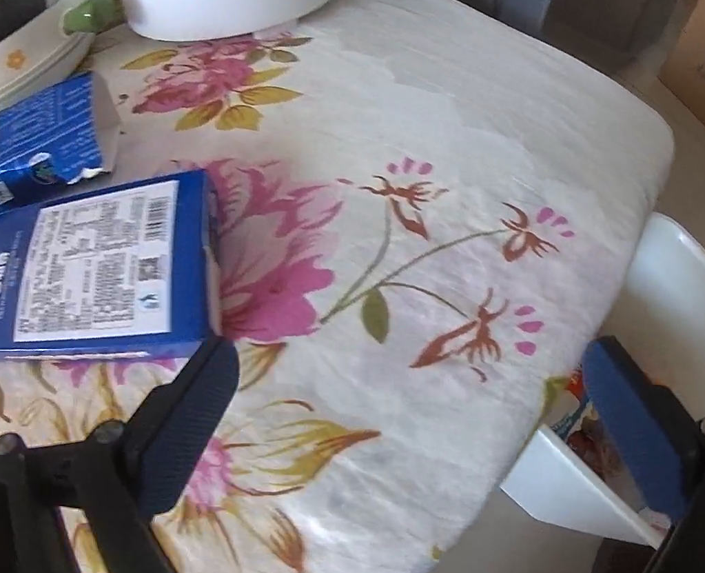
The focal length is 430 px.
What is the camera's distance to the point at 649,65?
829 millimetres

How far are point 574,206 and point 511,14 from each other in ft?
1.172

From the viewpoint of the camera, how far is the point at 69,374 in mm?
179

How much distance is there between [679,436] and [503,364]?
120 mm

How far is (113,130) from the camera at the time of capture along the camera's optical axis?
0.804 ft

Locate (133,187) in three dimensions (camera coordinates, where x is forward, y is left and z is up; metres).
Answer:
(0.195, 0.115, 0.047)

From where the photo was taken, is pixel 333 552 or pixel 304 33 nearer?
pixel 333 552

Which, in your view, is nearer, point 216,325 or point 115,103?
point 216,325

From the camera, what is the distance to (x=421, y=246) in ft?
0.695

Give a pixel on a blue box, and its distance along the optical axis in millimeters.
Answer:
[89,264], 176 millimeters

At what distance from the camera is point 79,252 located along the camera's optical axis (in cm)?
17.9

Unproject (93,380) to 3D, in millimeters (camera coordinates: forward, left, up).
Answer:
(179, 129, -50)

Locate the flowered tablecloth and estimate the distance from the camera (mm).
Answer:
[442,120], 256 mm

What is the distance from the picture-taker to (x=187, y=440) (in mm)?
89

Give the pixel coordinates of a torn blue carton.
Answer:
(36, 148)

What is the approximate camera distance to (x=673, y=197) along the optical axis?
0.622 m

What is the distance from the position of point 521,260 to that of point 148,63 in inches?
12.62

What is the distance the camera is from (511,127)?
0.832 ft

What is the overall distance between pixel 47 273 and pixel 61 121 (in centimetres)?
9.5
